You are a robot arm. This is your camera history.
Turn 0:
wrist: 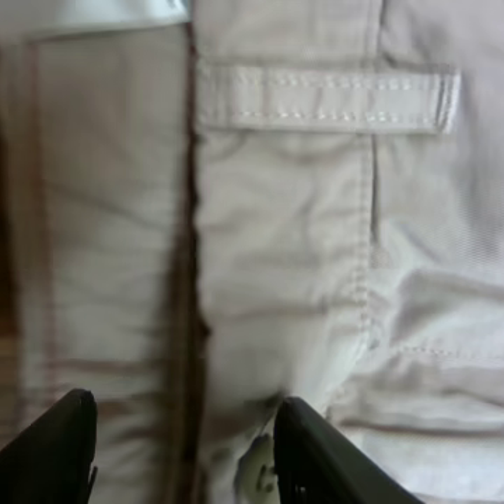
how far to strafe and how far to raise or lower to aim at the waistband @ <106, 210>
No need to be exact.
2 centimeters to the left; 3 centimeters up.
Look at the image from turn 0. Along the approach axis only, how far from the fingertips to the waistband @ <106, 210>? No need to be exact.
3 centimeters.
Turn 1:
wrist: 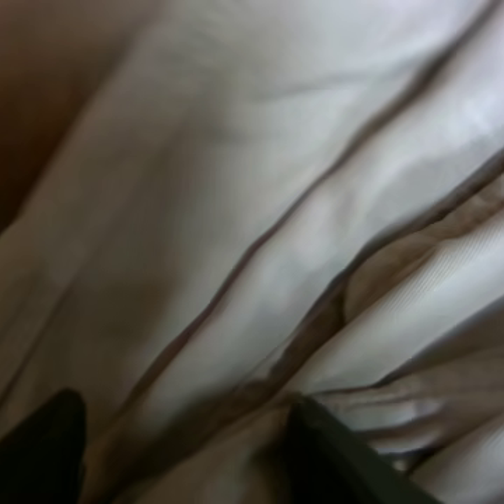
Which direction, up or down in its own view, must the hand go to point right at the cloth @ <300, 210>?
Up.
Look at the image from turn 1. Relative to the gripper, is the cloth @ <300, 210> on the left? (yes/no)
No.
